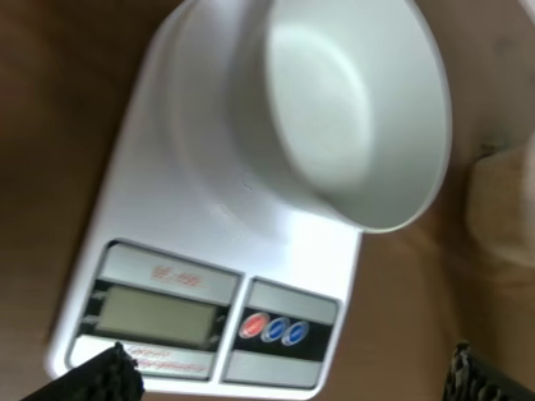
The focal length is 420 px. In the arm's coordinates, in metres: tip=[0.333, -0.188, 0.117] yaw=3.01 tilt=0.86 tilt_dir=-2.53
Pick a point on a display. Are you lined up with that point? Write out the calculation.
Display: pixel (143, 313)
Going straight down, the gripper lands at: (127, 323)
Gap right in the image ≈ 0.006 m
Gap up in the image ≈ 0.004 m
Image right, in the arm's axes = (cos(yaw), sin(yaw)) = (cos(3.01), sin(3.01)) = (-0.991, 0.131)
Image up, in the arm's axes = (-sin(yaw), cos(yaw)) = (-0.131, -0.991)
Move = gap right * image right + gap up * image up = 0.006 * (-0.991, 0.131) + 0.004 * (-0.131, -0.991) = (-0.006, -0.003) m
Goal = tip + move = (0.333, -0.188) + (-0.006, -0.003) = (0.327, -0.191) m
Distance to move = sqrt((-0.006)^2 + (-0.003)^2) = 0.007 m
Lined up (within 0.02 m)? 0.007 < 0.02, so yes
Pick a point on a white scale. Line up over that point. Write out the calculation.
White scale: pixel (211, 285)
Going straight down, the gripper lands at: (127, 323)
Gap right in the image ≈ 0.037 m
Gap up in the image ≈ 0.016 m
Image right, in the arm's axes = (cos(yaw), sin(yaw)) = (cos(3.01), sin(3.01)) = (-0.991, 0.131)
Image up, in the arm's axes = (-sin(yaw), cos(yaw)) = (-0.131, -0.991)
Move = gap right * image right + gap up * image up = 0.037 * (-0.991, 0.131) + 0.016 * (-0.131, -0.991) = (-0.039, -0.011) m
Goal = tip + move = (0.333, -0.188) + (-0.039, -0.011) = (0.294, -0.199) m
Distance to move = sqrt((-0.039)^2 + (-0.011)^2) = 0.041 m
Lined up to begin with (within 0.02 m)? 0.041 >= 0.02, so no
